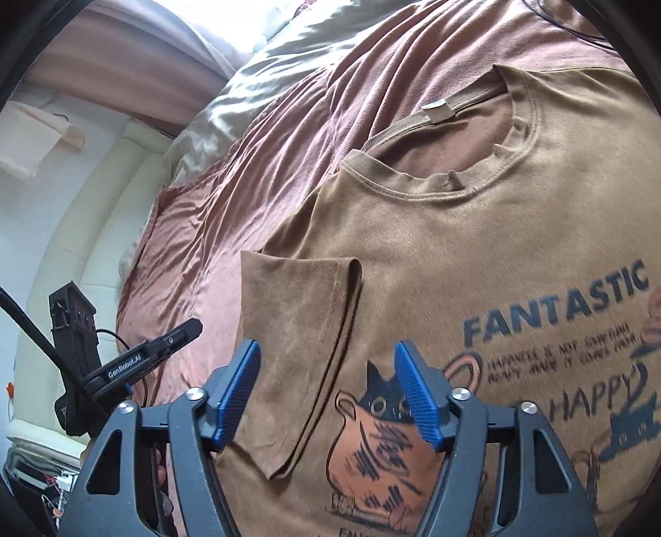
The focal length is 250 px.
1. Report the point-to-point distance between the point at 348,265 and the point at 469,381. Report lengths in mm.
113 millimetres
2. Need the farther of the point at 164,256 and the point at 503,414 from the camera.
the point at 164,256
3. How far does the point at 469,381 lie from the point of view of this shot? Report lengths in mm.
116 millimetres
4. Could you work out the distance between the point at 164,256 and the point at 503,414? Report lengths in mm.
846 millimetres
